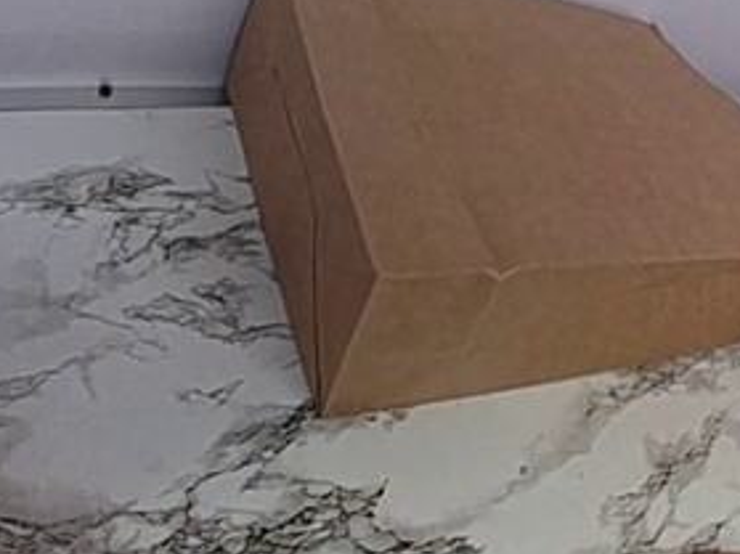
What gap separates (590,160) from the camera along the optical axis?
1.522 ft

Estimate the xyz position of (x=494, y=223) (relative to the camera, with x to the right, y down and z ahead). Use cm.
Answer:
(5.7, -2.4, 41.0)

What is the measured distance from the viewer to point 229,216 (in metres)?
0.530

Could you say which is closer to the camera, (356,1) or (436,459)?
(436,459)

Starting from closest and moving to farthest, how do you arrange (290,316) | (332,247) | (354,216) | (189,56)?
(354,216)
(332,247)
(290,316)
(189,56)

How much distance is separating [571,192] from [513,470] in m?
0.151

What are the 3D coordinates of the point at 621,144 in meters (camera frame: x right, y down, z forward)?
(0.139, -0.074, 0.479)

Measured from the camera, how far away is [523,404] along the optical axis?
495 millimetres

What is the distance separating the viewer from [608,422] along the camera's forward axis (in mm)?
500

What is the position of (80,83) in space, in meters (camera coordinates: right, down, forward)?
(-0.198, -0.127, 0.577)

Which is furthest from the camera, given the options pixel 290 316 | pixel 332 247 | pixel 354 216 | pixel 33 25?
pixel 33 25

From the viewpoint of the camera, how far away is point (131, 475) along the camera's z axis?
16.32 inches

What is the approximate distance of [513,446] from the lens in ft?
1.563

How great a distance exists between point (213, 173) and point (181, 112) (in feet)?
0.190

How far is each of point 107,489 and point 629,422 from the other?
294 mm

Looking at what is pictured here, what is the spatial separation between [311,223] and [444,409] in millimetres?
124

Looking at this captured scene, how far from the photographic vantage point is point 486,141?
0.452m

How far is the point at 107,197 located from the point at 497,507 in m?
0.281

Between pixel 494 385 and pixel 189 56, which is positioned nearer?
pixel 494 385

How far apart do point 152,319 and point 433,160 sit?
0.172m

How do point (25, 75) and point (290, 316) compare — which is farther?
point (25, 75)

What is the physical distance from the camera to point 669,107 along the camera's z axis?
523 millimetres

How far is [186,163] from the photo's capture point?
54.7cm
